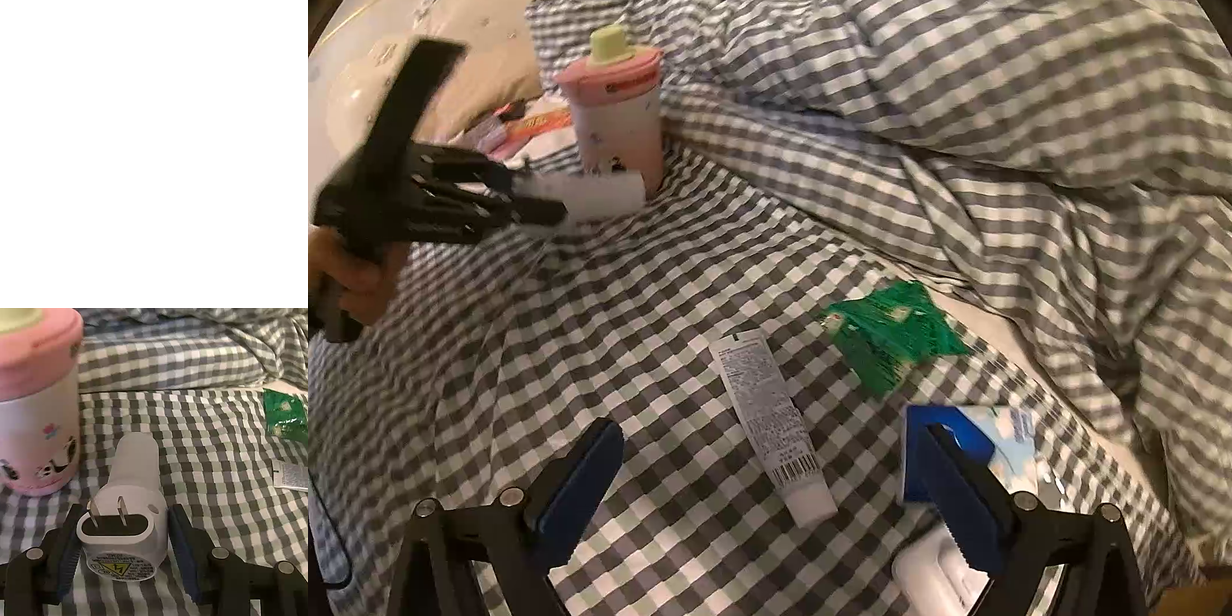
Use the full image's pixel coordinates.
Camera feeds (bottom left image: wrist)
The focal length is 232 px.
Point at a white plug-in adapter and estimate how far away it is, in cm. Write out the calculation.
Location: (131, 491)
Endpoints: (88, 507), (167, 507)
Size in pixels = 167 - 88 = 79 px
Physical size ~ 4.0 cm
Depth = focal length * physical size / size in pixels = 232 * 4.0 / 79 = 11.7 cm
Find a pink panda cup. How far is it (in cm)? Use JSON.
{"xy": [23, 405], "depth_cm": 10.6}
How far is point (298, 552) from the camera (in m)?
0.138
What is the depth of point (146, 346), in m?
0.212
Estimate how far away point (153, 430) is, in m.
0.223
